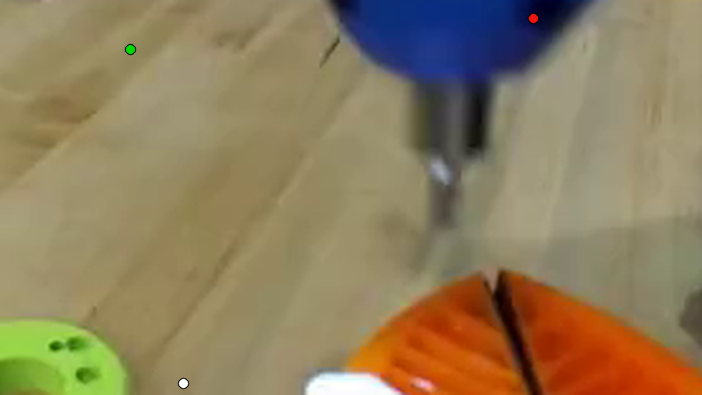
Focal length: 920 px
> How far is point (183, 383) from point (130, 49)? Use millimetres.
331 mm.
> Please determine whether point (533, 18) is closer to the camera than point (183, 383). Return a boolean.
True
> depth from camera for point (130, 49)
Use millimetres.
648 mm.
